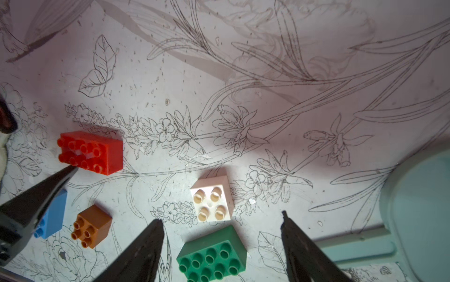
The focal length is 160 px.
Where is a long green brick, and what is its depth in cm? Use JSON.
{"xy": [211, 257], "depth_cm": 14.4}
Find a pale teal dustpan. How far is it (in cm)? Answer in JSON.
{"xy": [408, 228], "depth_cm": 11.8}
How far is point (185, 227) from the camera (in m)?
0.175
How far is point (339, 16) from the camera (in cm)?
11.2
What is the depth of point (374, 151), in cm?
12.1
